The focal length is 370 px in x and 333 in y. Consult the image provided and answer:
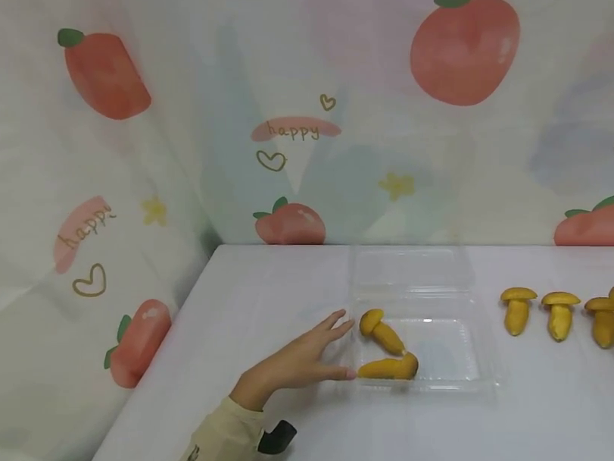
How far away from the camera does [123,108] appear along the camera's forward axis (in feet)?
2.14

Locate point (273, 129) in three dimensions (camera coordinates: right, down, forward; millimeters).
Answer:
(-59, -196, 645)

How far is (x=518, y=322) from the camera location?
57.0 cm

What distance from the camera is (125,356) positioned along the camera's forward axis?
0.62 meters

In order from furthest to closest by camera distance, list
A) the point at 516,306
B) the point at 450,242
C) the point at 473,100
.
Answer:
the point at 450,242 > the point at 516,306 > the point at 473,100

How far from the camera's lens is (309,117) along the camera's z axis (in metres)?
0.61

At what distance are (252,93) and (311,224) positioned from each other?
1.043 ft

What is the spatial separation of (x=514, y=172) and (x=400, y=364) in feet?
1.33

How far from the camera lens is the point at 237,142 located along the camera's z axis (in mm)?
685

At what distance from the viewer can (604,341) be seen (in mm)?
526

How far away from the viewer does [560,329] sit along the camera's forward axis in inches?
21.57

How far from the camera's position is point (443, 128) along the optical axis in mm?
567

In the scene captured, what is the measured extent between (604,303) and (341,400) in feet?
1.45

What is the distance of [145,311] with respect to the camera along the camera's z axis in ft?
2.15

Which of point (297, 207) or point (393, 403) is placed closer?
point (393, 403)

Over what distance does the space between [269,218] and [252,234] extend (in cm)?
7.0

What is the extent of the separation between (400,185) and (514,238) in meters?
0.27

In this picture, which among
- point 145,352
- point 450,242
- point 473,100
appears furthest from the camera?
point 450,242

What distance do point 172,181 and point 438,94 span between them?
0.56 metres

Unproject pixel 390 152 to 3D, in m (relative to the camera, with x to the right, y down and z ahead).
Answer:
(0.145, -0.151, 0.619)

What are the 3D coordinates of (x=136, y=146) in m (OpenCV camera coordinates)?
(-0.307, -0.169, 0.690)

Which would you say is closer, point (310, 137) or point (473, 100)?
point (473, 100)

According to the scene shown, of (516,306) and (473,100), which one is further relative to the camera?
(516,306)
